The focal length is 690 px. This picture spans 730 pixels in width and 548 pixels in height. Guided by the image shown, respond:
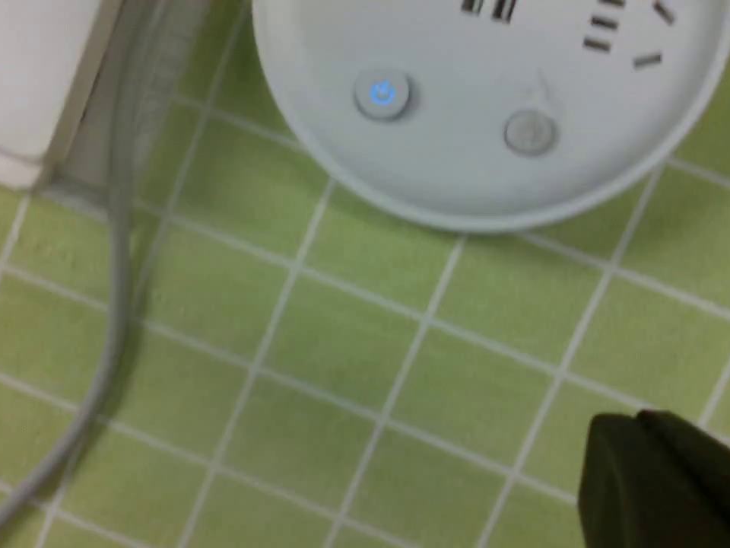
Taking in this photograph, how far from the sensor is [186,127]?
0.762ft

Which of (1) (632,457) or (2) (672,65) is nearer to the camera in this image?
(1) (632,457)

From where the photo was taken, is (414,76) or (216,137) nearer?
(414,76)

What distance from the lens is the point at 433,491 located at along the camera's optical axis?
0.235 meters

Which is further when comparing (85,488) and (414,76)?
(85,488)

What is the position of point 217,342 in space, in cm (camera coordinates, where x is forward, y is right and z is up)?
(23.8, -5.1, -2.4)

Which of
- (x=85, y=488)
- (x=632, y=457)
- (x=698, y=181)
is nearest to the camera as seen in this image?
(x=632, y=457)

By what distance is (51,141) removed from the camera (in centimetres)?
19.5

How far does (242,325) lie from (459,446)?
0.278 ft

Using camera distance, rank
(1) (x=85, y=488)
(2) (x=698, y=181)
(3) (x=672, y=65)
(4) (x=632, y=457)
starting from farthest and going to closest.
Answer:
(1) (x=85, y=488), (2) (x=698, y=181), (3) (x=672, y=65), (4) (x=632, y=457)

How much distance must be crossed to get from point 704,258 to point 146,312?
186 millimetres

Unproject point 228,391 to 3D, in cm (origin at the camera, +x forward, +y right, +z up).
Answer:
(23.9, -4.7, -4.1)

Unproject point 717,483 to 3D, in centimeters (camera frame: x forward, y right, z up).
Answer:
(8.5, 4.4, -2.6)

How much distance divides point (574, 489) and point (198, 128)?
0.573 ft

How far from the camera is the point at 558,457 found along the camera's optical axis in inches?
9.09

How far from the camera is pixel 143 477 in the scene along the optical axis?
0.245 meters

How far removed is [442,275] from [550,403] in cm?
5.6

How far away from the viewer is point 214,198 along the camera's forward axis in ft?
0.766

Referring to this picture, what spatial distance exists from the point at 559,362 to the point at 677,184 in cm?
6.8

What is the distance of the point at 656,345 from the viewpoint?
22.5 cm

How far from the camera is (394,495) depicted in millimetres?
237

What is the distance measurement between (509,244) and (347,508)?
106 millimetres

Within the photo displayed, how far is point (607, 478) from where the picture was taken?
90mm
